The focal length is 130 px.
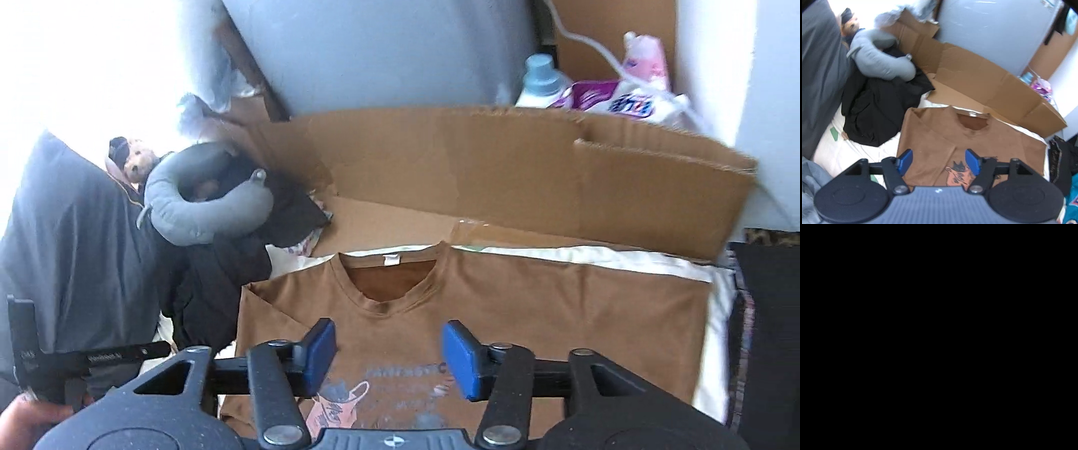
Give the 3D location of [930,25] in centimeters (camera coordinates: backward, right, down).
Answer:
(-41.6, -4.0, -37.0)

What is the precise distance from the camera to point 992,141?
1.598 ft

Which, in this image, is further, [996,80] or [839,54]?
[996,80]

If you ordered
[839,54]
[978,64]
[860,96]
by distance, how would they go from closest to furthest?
[839,54], [860,96], [978,64]

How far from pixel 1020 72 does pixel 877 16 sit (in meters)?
0.680

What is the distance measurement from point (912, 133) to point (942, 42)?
39.3 centimetres

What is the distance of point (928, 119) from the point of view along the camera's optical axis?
0.453 metres

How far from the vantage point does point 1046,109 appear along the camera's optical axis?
456 millimetres

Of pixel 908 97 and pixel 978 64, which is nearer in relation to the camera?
pixel 908 97

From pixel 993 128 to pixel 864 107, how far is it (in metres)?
0.507

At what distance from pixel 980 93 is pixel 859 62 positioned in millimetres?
543

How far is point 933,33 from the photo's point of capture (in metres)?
0.446

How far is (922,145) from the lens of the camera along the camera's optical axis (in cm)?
39.9

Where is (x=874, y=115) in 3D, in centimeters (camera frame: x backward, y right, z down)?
(-36.6, -20.4, -0.8)

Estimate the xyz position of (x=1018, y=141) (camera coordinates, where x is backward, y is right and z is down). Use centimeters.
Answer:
(-52.9, 37.8, 11.1)

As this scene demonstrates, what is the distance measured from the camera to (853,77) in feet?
1.103

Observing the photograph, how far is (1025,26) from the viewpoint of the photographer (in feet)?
1.100

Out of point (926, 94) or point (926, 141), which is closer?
point (926, 141)

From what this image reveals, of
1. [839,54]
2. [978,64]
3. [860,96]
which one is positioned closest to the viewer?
[839,54]

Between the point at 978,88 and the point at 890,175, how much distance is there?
0.608 m

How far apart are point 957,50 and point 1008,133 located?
0.439 metres

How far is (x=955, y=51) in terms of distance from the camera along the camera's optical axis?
498 millimetres

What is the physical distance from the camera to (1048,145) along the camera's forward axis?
0.548 m
